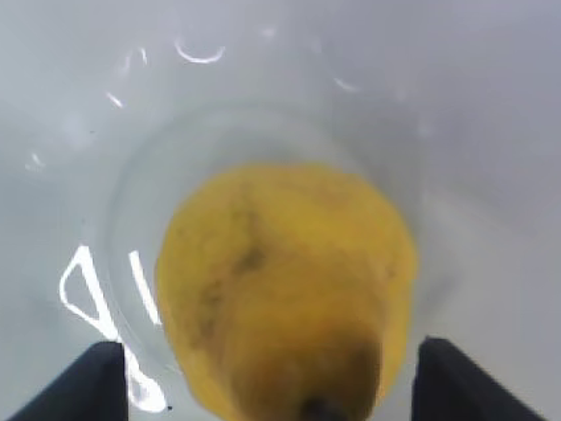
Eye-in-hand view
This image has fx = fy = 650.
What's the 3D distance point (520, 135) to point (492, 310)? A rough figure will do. roughly 6 cm
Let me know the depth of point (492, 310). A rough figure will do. roughly 21 cm
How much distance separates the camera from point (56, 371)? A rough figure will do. roughly 20 cm
